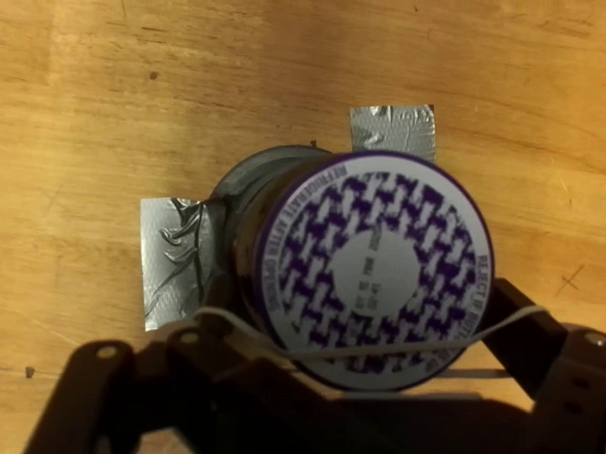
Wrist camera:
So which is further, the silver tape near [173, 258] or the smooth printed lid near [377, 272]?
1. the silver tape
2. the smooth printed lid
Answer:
1.
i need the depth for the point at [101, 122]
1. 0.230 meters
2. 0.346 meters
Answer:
1.
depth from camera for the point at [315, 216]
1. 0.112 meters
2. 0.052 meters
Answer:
1.
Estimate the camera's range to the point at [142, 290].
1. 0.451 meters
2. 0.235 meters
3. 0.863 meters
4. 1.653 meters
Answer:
2.
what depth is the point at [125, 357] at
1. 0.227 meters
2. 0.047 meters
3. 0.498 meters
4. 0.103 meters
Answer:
4.
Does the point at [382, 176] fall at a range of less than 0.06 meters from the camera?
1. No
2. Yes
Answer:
1.
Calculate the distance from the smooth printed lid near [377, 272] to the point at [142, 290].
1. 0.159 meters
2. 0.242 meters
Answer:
1.
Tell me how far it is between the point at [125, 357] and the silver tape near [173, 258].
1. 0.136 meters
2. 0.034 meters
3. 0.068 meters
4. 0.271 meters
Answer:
1.
